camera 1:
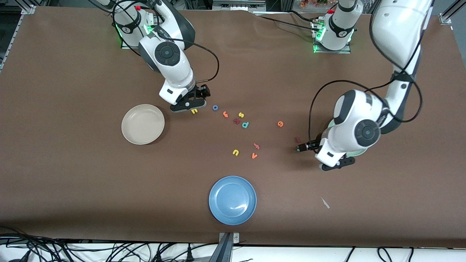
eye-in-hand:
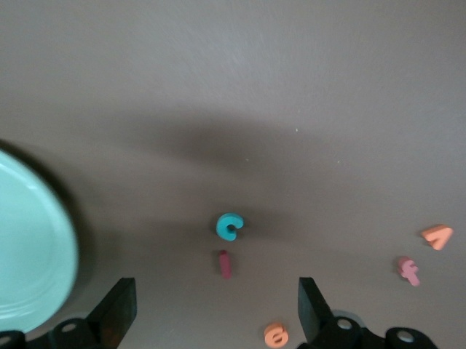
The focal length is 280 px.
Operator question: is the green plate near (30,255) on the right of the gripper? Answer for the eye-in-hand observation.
No
